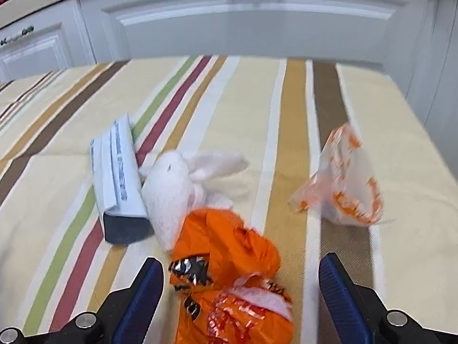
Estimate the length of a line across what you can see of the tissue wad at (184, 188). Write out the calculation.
Real span ≈ 5.6 cm
Endpoints: (148, 215), (234, 152)
Span in pixels = sqrt((234 - 148)^2 + (215 - 152)^2) = 107 px
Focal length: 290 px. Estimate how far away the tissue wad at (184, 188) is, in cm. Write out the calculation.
Depth = focal length * real span / span in pixels = 290 * 5.6 / 107 = 15.2 cm
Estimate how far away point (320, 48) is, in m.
0.55
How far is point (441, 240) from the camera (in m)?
0.14
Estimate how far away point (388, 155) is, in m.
0.20
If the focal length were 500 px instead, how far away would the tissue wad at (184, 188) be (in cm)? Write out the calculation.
Depth = focal length * real span / span in pixels = 500 * 5.6 / 107 = 26.2 cm
